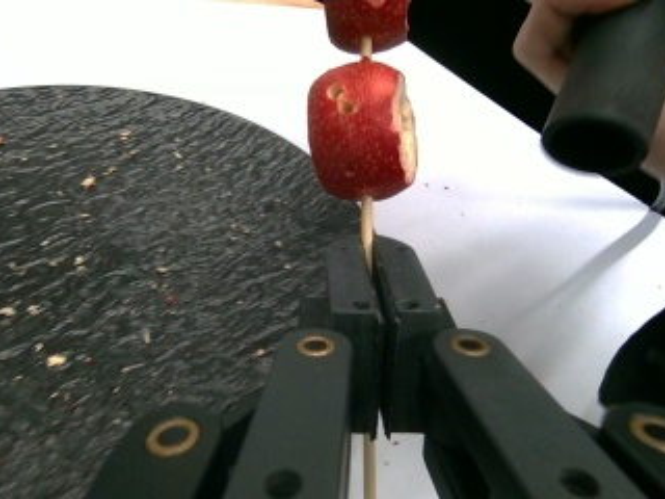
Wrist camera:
the spot at pixel column 256, row 36 camera distance = 39.6 centimetres
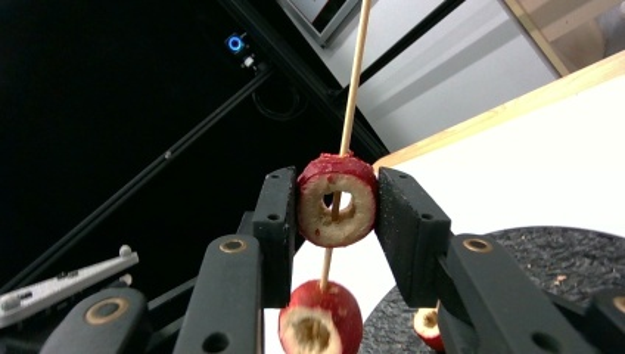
the spot at pixel column 366, row 292 camera distance = 32.9 centimetres
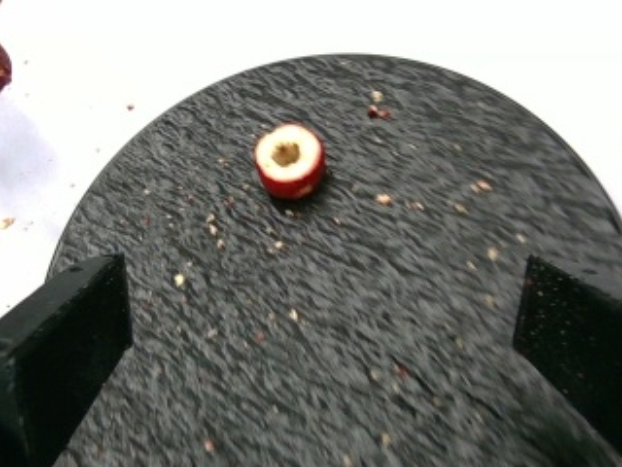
the spot at pixel column 395, row 325 camera distance = 14.9 centimetres
